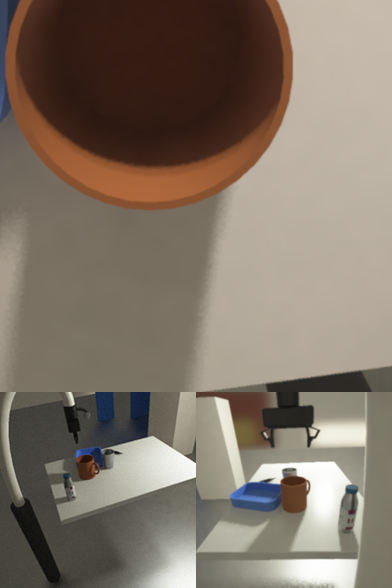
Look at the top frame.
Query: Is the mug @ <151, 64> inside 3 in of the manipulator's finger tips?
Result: No.
